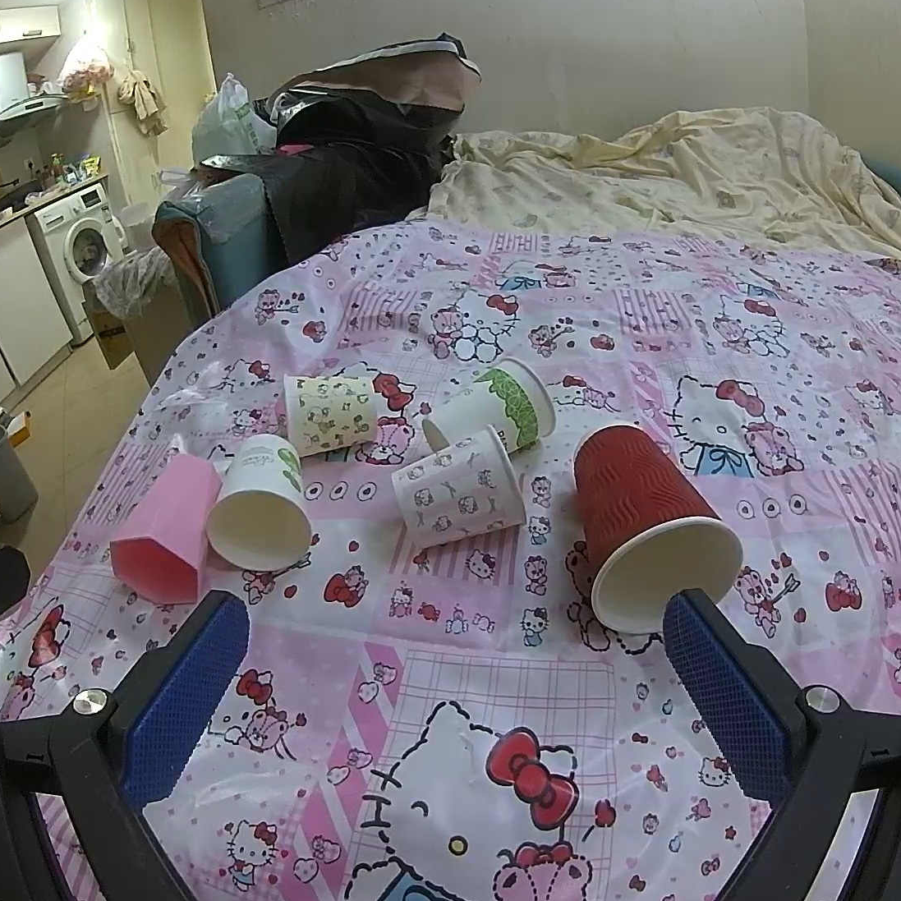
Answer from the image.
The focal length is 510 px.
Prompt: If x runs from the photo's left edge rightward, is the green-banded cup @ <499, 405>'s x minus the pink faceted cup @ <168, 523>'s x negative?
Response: no

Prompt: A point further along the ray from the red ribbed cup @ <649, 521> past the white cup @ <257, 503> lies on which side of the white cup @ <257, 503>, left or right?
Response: left

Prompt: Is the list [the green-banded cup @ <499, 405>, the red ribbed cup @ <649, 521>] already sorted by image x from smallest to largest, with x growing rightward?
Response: yes

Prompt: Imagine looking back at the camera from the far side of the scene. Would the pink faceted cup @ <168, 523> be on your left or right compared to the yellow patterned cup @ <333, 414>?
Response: right

